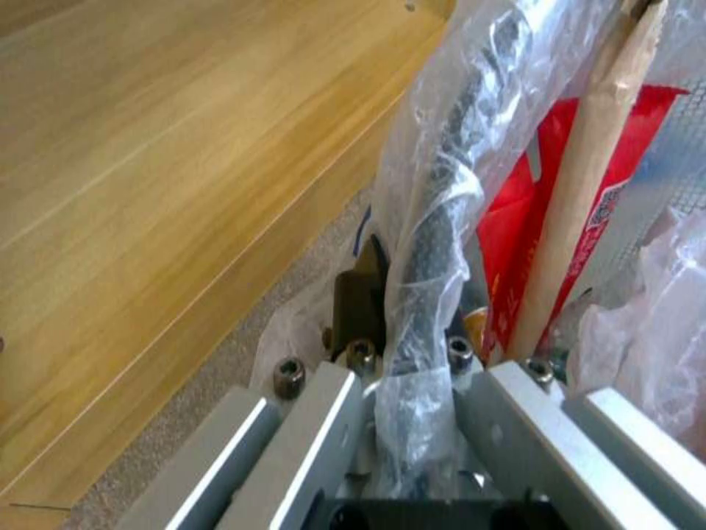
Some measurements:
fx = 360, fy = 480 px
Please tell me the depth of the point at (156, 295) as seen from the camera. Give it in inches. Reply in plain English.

The distance between the lens and the point at (156, 295) is 10.4 inches.

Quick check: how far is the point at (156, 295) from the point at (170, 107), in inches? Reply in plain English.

As the crow flies, the point at (156, 295) to the point at (170, 107) is 5.7 inches.

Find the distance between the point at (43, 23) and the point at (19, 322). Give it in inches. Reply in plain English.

Between the point at (43, 23) and the point at (19, 322), the distance is 9.4 inches.

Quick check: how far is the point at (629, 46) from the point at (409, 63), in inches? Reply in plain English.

A string stretched from the point at (629, 46) to the point at (409, 63) would measure 11.7 inches.

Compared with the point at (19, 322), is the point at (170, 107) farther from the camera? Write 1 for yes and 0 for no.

1

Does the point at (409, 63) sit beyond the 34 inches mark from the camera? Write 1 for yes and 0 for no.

0

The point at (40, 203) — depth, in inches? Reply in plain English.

The depth of the point at (40, 203) is 10.9 inches.

